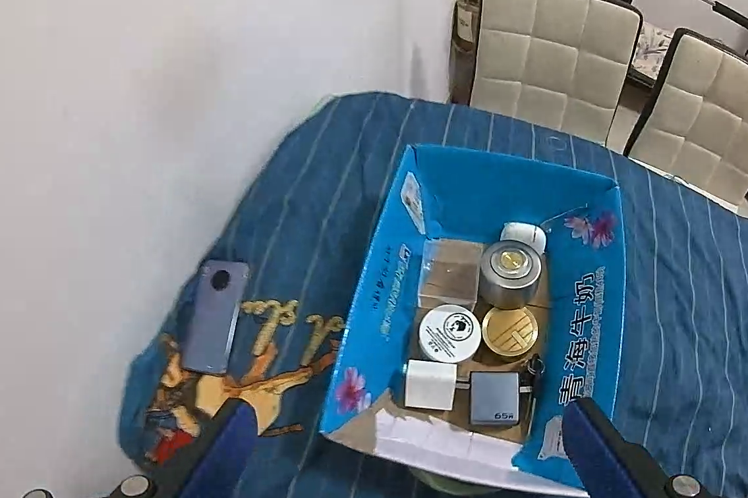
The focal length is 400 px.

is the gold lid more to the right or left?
right
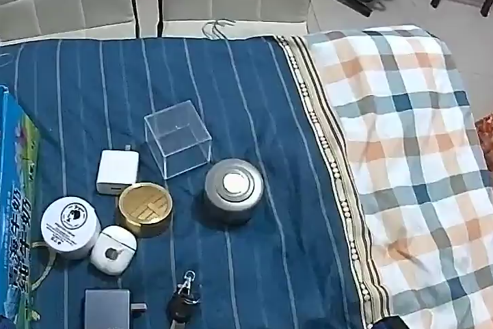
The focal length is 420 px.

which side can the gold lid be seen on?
left
